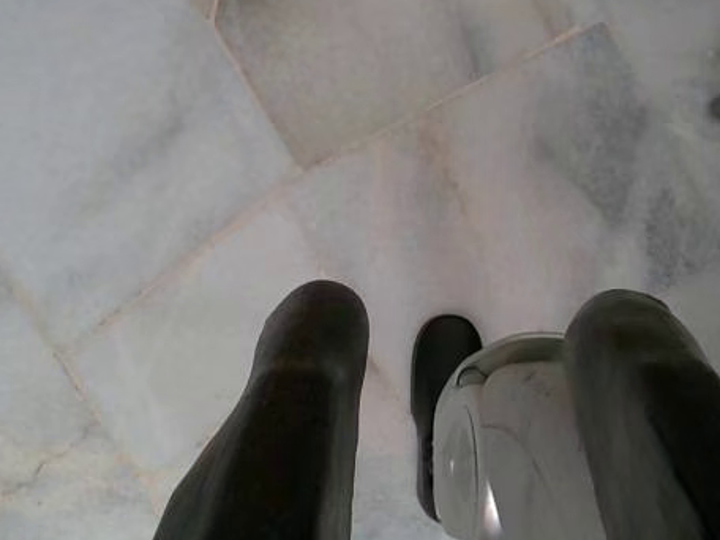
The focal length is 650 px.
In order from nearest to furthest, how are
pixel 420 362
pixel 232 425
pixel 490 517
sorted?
pixel 232 425
pixel 490 517
pixel 420 362

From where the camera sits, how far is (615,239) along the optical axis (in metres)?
0.620

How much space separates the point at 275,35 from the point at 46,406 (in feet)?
1.378

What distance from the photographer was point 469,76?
0.635 metres

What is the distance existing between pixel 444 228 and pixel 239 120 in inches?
8.80

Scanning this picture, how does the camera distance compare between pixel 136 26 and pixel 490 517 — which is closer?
pixel 490 517

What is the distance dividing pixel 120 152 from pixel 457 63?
33.6cm

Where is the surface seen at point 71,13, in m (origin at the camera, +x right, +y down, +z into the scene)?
(-0.275, -0.246, 0.657)

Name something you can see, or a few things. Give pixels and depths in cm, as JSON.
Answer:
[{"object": "pale marble floor", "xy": [101, 127], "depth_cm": 64.9}]

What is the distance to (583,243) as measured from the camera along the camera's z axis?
62.1cm

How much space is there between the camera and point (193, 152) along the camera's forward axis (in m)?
0.643

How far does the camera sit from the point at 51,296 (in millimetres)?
645

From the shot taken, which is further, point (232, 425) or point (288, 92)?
point (288, 92)

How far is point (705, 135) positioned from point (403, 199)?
311mm

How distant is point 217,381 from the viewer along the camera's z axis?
0.631 metres

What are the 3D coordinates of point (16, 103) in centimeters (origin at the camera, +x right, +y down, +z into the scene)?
(-32.7, -15.9, 65.5)

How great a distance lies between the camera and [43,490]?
637mm

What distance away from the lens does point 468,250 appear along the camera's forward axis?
2.047 ft
